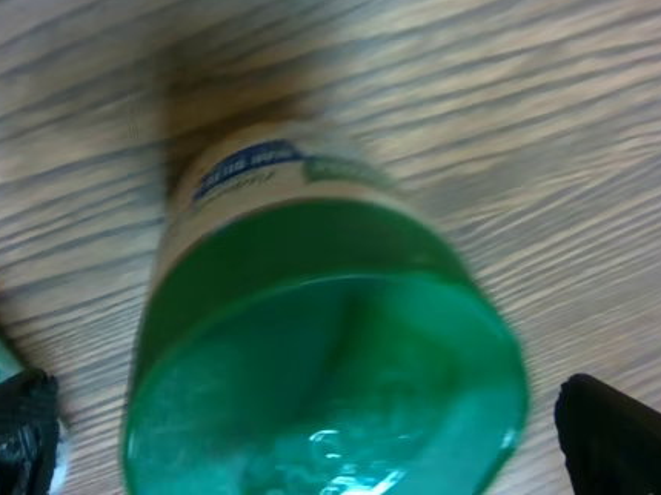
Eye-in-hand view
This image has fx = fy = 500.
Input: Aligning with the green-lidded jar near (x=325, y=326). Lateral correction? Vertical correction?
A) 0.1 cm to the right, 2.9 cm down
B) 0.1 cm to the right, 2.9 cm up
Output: B)
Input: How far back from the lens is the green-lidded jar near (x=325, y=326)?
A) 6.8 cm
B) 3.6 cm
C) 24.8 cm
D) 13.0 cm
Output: A)
